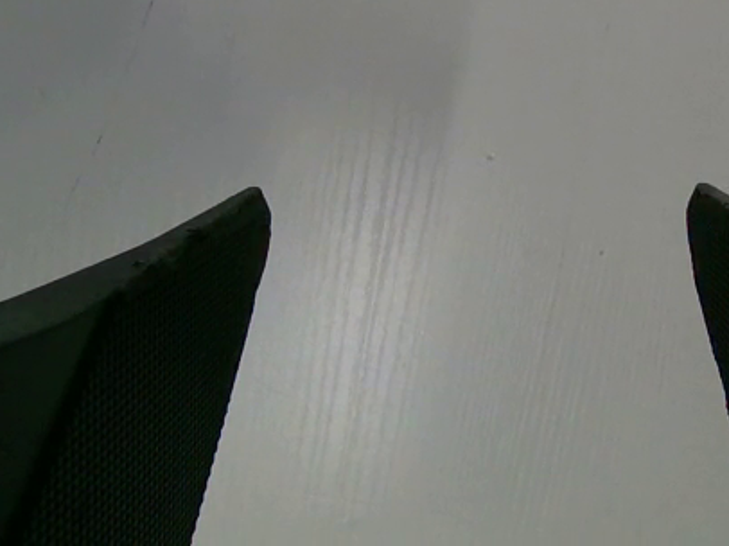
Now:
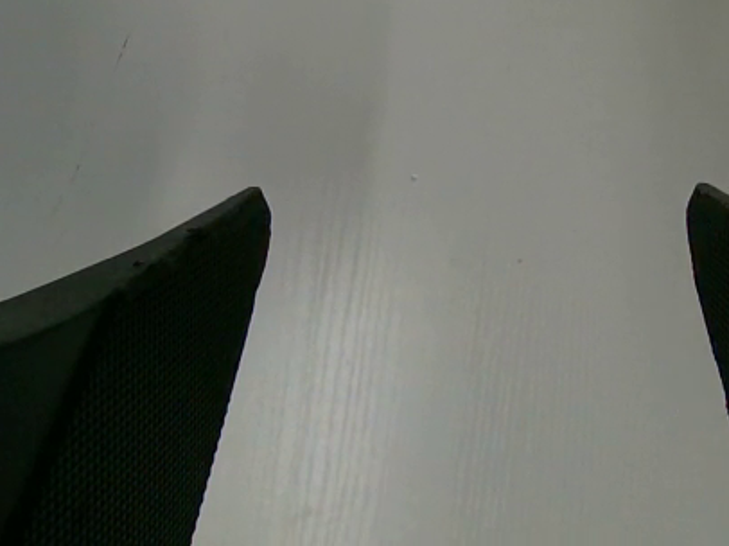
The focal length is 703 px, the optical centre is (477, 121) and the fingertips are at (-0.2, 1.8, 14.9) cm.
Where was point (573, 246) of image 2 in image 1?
[660, 235]
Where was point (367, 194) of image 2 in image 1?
[437, 168]
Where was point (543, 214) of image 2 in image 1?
[630, 198]
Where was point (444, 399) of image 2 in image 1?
[508, 398]
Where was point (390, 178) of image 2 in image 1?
[464, 150]
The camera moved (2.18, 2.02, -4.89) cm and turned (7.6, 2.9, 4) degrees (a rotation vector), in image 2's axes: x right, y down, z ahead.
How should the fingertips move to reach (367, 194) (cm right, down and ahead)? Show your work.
Match in image 1: (437, 168)
Lens distortion: small
Without the rotation = (437, 168) rotated by (-7.6, -2.9, -4) degrees = (407, 267)
Disparity in y = 267 - 194 = 73 px
Pixels from centre = 267 - 121 = 146 px
Depth = (focal length * move down - pixels from centre * move ahead) / disparity = (703 * 2.02 - 146 * (-4.89)) / 73 = (1420.06 - (-713.94)) / 73 = 2134 / 73 = 29.2 cm
Right of the camera = (x - centre x) * depth / focal length = (367 - 477) * 29.2 / 703 = -4.6 cm
Down from the camera = (y - centre y) * depth / focal length = (194 - 121) * 29.2 / 703 = 3.0 cm
Offset = (right, down, depth) - fingertips = (-4.6, 3.0, 29.2) - (-0.2, 1.8, 14.9) = (-4.4, 1.2, 14.3) cm
Between the fingers? no
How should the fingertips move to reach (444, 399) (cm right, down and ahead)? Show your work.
Match in image 1: (508, 398)
Lens distortion: small
Without the rotation = (508, 398) rotated by (-7.6, -2.9, -4) degrees = (497, 510)
Disparity in y = 510 - 399 = 111 px
Pixels from centre = 510 - 121 = 389 px
Depth = (focal length * move down - pixels from centre * move ahead) / disparity = (703 * 2.02 - 389 * (-4.89)) / 111 = (1420.06 - (-1902.21)) / 111 = 3322.27 / 111 = 29.9 cm
Right of the camera = (x - centre x) * depth / focal length = (444 - 477) * 29.9 / 703 = -1.4 cm
Down from the camera = (y - centre y) * depth / focal length = (399 - 121) * 29.9 / 703 = 11.8 cm
Offset = (right, down, depth) - fingertips = (-1.4, 11.8, 29.9) - (-0.2, 1.8, 14.9) = (-1.2, 10.0, 15.0) cm
Between the fingers? no
